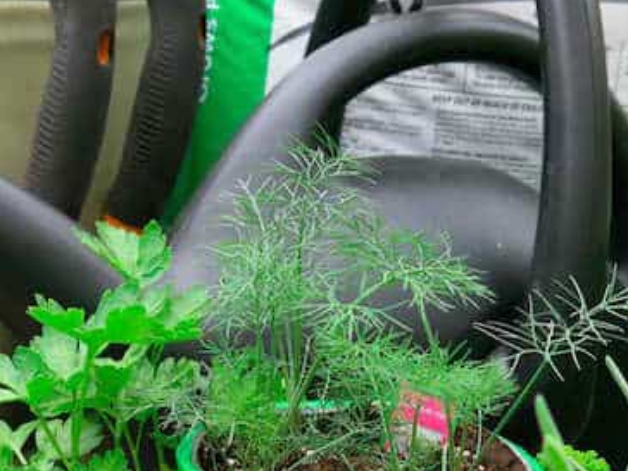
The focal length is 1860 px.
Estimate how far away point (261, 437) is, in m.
0.603
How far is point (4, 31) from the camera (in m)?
0.777
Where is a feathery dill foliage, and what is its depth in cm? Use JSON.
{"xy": [363, 344], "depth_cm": 59.7}
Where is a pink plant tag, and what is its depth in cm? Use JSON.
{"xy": [420, 418], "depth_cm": 63.6}
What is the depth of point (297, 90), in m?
0.748
